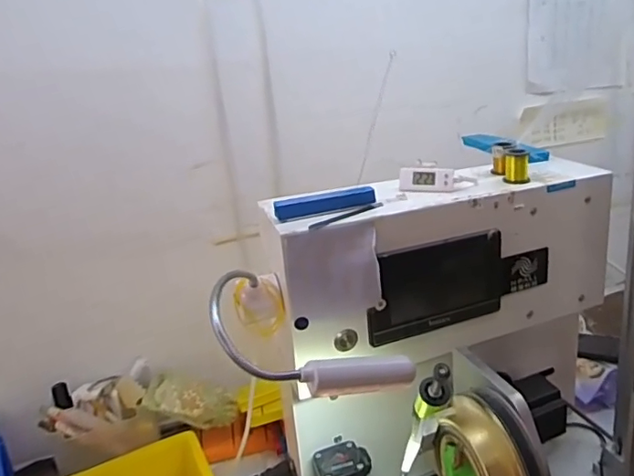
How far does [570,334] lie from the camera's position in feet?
1.991

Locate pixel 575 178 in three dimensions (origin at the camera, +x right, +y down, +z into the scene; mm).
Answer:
(259, -59, 497)

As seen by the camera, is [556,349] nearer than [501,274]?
No

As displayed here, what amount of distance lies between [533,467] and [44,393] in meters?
0.610

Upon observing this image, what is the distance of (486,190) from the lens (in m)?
0.483

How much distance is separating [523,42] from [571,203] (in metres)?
0.378

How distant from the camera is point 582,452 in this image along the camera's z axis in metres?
0.587

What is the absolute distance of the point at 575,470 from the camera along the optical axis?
22.30 inches

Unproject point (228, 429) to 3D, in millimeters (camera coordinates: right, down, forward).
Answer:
(-104, 242, 730)

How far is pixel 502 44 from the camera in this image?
0.760 m

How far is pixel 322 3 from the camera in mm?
697

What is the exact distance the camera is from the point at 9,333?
72.0cm

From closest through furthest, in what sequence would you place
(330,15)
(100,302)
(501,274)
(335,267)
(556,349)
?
(335,267), (501,274), (556,349), (330,15), (100,302)

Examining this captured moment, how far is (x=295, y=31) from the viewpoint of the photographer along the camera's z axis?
27.22 inches

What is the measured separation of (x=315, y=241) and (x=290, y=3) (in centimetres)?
38.8

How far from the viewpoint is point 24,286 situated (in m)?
0.720

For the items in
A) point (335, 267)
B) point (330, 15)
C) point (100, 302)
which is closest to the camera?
point (335, 267)

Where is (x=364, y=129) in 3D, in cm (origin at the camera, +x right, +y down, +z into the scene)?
(7.2, -15.7, 76.0)

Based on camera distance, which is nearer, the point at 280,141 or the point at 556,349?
the point at 556,349

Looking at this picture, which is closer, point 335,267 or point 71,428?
point 335,267

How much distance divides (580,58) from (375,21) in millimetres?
344

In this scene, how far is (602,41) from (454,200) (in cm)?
54.7

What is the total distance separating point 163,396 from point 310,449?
0.735 ft
